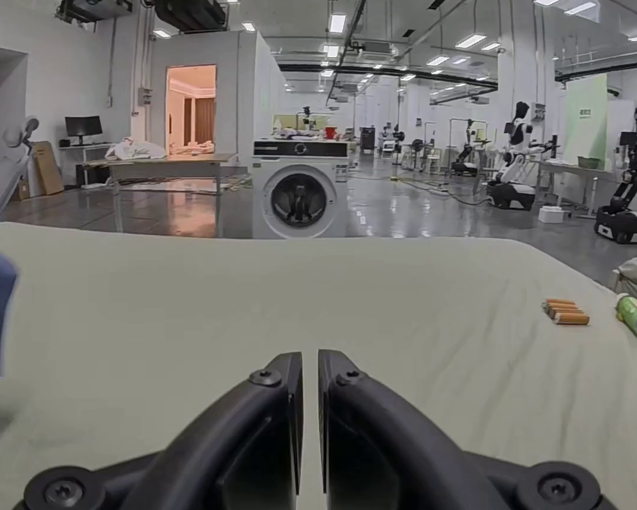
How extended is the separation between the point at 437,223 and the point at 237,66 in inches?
200.38

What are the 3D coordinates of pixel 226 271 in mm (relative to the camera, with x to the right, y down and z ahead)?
(-210, 41, 755)

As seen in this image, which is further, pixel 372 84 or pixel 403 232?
pixel 372 84

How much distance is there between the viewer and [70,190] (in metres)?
4.838

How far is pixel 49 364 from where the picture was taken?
1.241ft

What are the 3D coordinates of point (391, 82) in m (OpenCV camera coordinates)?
(1.757, -4.058, 7.179)

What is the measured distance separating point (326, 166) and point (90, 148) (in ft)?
16.736

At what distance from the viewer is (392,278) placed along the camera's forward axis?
2.434 feet

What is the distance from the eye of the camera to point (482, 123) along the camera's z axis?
22.746 feet

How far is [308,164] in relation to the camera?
1958 millimetres

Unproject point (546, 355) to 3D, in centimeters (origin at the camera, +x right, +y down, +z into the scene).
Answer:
(36.0, 17.2, 44.8)

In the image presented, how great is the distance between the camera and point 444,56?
7016 millimetres

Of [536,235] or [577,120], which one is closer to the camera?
[536,235]

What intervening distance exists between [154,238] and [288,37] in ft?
28.597

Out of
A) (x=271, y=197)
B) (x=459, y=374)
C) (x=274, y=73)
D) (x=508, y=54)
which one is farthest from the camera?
(x=274, y=73)

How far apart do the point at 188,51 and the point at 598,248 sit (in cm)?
758.6

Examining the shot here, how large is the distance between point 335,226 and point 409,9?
8342 millimetres

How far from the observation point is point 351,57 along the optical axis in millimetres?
7245

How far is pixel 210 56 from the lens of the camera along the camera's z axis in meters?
5.819

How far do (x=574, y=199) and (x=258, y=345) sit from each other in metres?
6.039

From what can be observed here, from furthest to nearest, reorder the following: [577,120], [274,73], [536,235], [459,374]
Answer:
1. [274,73]
2. [577,120]
3. [536,235]
4. [459,374]

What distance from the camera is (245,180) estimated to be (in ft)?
18.889
